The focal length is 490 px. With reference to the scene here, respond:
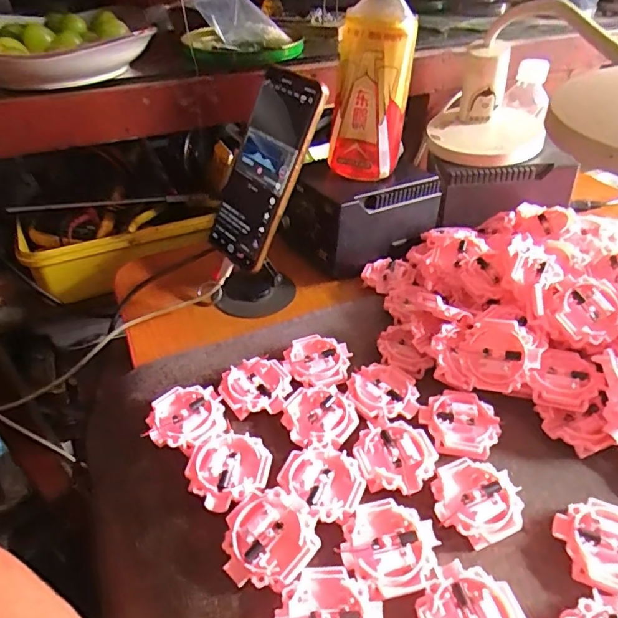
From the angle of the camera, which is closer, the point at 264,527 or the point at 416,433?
the point at 264,527

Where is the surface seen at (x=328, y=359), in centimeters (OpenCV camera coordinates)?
(1.6, 4.1, 39.6)

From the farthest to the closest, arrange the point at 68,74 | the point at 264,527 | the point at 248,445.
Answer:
1. the point at 68,74
2. the point at 248,445
3. the point at 264,527

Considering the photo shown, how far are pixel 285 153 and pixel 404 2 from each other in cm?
18.5

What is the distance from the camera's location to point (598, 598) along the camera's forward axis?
26.2cm

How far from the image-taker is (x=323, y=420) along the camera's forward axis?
1.148ft

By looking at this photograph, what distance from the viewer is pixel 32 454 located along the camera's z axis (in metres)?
0.67

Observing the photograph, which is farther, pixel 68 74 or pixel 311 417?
pixel 68 74

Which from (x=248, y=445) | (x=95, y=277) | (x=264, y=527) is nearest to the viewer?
(x=264, y=527)

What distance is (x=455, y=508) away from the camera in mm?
302

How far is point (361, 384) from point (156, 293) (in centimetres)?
23.8

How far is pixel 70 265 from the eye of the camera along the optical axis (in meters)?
0.55

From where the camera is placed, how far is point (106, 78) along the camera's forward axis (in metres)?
0.45

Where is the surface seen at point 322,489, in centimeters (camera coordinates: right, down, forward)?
(0.8, 11.4, 30.9)

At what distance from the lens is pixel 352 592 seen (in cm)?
26.3

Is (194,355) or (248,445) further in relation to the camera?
(194,355)

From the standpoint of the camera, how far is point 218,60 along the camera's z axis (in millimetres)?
514

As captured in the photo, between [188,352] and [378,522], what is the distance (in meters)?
0.21

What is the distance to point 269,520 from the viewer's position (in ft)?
0.94

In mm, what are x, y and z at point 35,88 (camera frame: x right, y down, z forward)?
(-234, -189, 418)

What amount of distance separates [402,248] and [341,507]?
0.31 m

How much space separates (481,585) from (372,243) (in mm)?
327

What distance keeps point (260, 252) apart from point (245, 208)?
0.05 m
